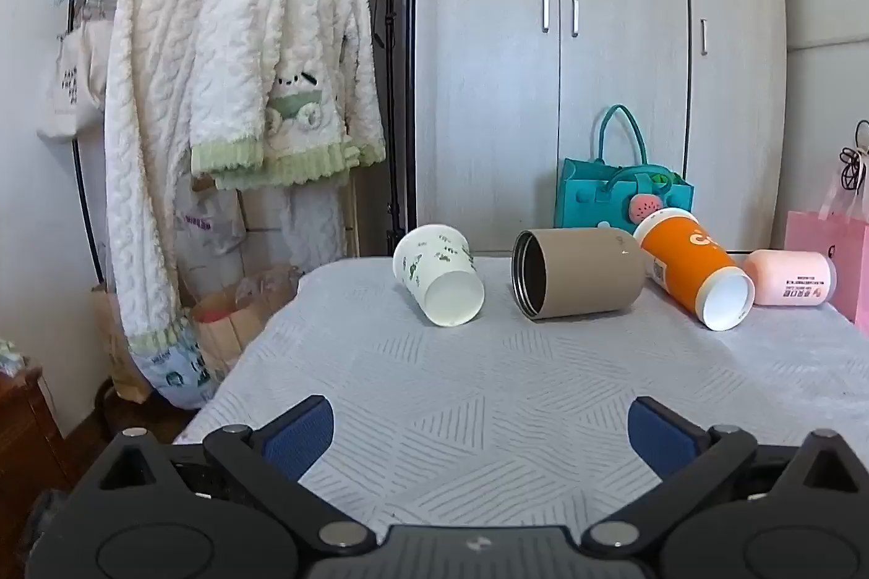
Q: Taking min over x of the image's centre point and the orange cup, which would be picked, the object or the centre?
A: the centre
Q: Which side edge of the frame is the orange cup farthest from: left or right?
A: left
